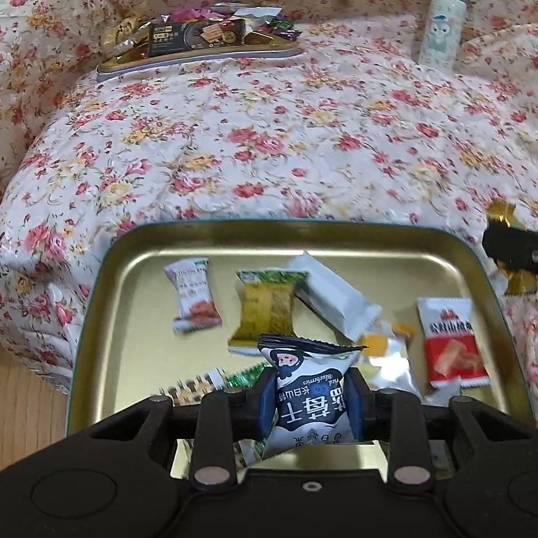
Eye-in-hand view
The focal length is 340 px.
**Moving the white packet at (326, 292) horizontally to reach the red packet at (452, 354): right or left? Return JSON.**
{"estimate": "right"}

**Based on the photo, is the white packet at (326, 292) too wide to grip with fingers that open to 8 cm? Return JSON.**
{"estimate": false}

**For a robot that picked up the white packet at (326, 292), which way would it carry it to reach the gold tray at (132, 356), left or right in the frame? Return JSON.**
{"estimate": "left"}

